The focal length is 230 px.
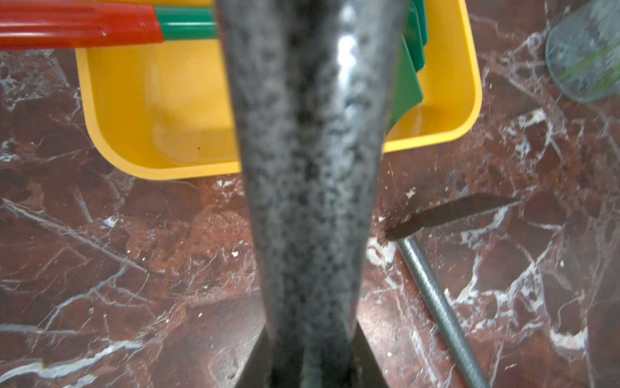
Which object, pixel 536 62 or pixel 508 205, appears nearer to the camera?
pixel 508 205

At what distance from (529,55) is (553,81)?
55 mm

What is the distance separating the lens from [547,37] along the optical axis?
357 mm

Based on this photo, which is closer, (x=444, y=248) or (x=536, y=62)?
(x=444, y=248)

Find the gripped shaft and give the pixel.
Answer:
(305, 166)

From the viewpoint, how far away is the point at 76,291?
0.226 m

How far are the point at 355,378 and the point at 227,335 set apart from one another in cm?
23.1

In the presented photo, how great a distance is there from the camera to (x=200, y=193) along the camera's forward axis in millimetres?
252

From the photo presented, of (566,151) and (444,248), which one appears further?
(566,151)

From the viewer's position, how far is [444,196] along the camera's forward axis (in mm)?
302

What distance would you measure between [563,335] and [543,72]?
1.159 feet

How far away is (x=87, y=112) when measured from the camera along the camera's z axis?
17.6 centimetres

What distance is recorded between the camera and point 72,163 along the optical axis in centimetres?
23.5

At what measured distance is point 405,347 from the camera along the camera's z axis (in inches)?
10.86

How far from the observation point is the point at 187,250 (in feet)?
0.805

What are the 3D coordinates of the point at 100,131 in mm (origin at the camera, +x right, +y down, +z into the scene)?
(-155, -43, 176)

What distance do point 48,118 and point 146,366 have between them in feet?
0.812

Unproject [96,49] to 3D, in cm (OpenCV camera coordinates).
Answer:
(-17.0, -10.7, 18.8)
